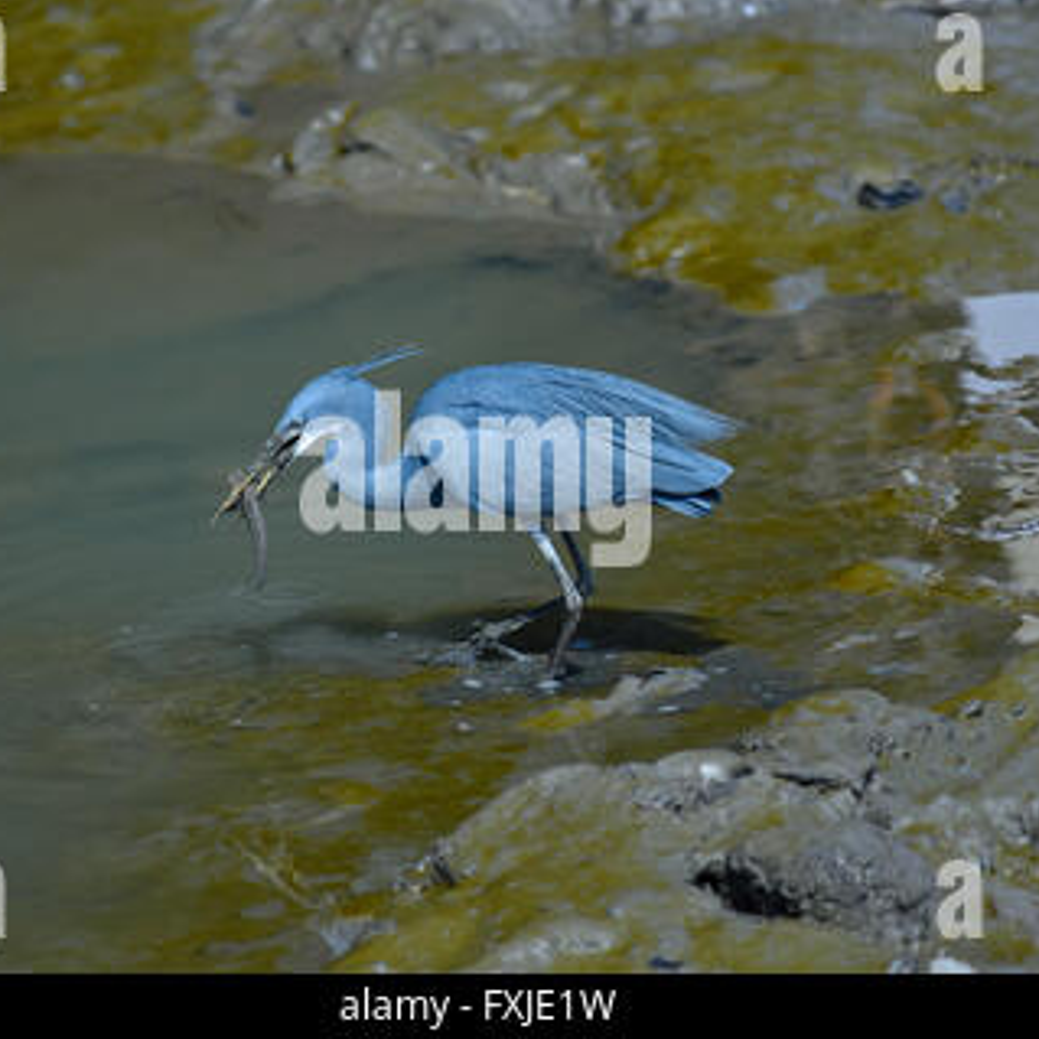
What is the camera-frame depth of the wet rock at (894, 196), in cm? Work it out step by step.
Opposite edges: (855, 196), (924, 194)
Physical size across the view ~ 35.6 cm
Size in pixels = sqrt((924 - 855)**2 + (196 - 194)**2) = 69 px
Focal length ~ 1740 px
Distance from the camera = focal length * physical size / size in pixels = 1740 * 35.6 / 69 = 897.7 cm
